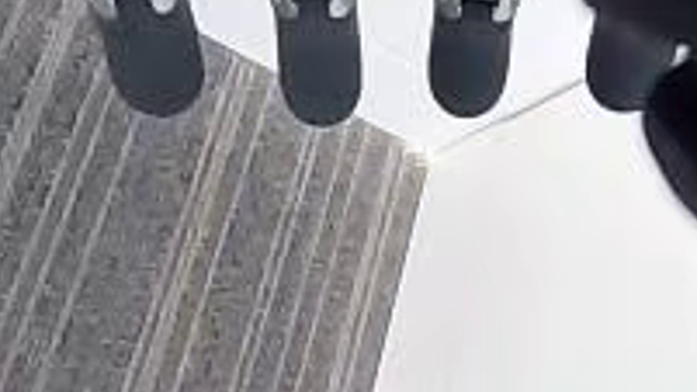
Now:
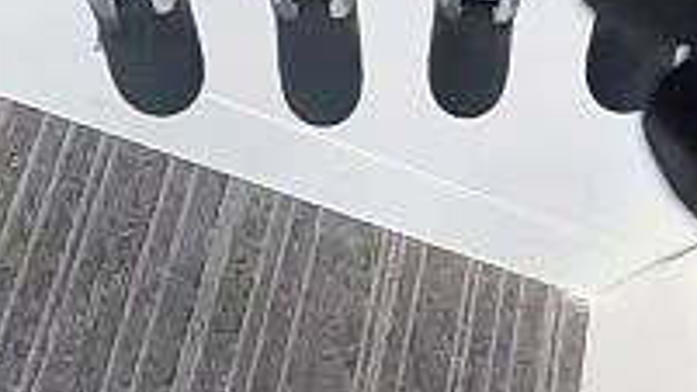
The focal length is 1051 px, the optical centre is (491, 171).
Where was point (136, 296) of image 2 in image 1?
out of view
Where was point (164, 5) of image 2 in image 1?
on the gripper
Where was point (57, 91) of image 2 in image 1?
out of view
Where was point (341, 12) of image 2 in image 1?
on the gripper
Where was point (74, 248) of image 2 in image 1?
out of view
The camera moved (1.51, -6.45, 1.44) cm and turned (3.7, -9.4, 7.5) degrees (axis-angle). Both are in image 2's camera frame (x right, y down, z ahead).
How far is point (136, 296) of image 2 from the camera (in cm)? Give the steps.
Match in image 1: out of view, so can't triangulate
Estimated depth ≈ 71.0 cm
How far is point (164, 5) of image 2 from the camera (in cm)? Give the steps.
Match in image 1: it moves with the camera, so can't triangulate
Estimated depth ≈ 15.4 cm
